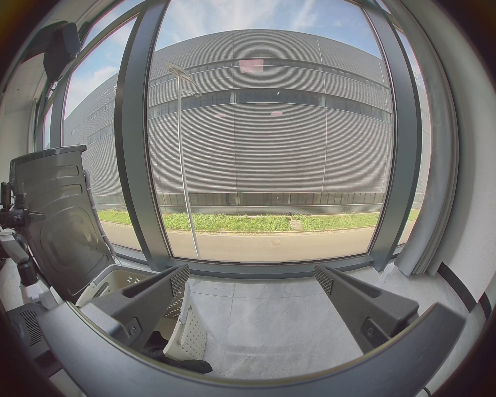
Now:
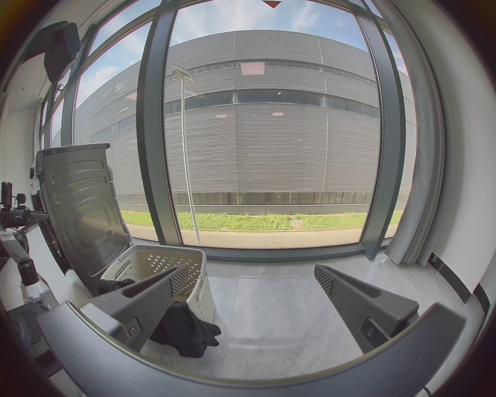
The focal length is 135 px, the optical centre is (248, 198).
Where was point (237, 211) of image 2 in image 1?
[236, 211]
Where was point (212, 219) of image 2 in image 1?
[211, 219]
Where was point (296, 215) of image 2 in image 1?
[295, 216]
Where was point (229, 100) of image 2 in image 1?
[227, 100]
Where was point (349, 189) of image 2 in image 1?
[348, 189]
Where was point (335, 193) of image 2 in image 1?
[334, 193]
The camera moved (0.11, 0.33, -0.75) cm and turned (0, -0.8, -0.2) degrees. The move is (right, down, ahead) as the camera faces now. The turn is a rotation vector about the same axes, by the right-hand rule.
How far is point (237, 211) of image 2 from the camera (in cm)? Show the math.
In image 1: (236, 211)
Lens distortion: small
With the camera's turn undone = (236, 211) rotated by (0, 0.8, 0.2) degrees = (238, 211)
Shift in x = 238 - 237 = 1 px, too small to triangulate
Estimated depth ≈ 58.9 cm
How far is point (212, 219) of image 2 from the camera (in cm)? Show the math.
In image 1: (211, 219)
Lens distortion: small
With the camera's turn undone = (211, 219) rotated by (0, 0.8, 0.2) degrees = (213, 219)
Shift in x = 213 - 212 = 1 px, too small to triangulate
Estimated depth ≈ 60.4 cm
